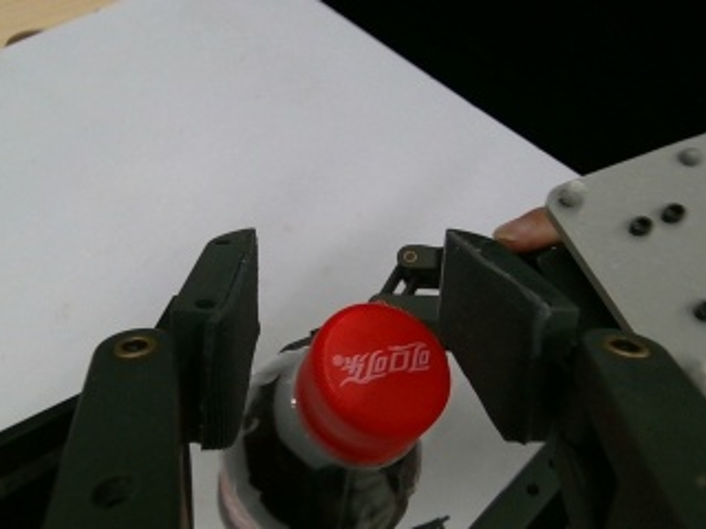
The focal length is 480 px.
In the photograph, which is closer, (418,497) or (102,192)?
(418,497)

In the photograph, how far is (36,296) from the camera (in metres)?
0.271

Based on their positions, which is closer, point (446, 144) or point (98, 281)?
point (98, 281)

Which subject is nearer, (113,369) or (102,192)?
(113,369)

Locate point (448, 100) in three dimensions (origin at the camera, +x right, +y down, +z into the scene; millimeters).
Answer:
(92, -159, 471)

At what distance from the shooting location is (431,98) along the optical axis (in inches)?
18.29

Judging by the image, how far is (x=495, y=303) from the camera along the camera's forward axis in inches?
3.56

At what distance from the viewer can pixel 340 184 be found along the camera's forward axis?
1.244ft

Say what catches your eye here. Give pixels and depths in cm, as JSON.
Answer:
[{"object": "red cap", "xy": [378, 382], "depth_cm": 8.8}]

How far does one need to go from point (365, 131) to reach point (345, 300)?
0.548 feet

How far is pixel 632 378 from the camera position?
0.069 meters

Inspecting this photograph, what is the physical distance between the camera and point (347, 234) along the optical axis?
0.356m

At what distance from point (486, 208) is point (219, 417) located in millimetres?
362

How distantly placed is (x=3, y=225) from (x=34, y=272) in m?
0.041

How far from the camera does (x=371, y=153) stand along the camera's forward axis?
0.405 m

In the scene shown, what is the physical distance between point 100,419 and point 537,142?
0.568m

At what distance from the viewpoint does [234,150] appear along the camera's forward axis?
36.6cm

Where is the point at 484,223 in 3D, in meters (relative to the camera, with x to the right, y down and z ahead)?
(0.106, -0.033, 0.399)
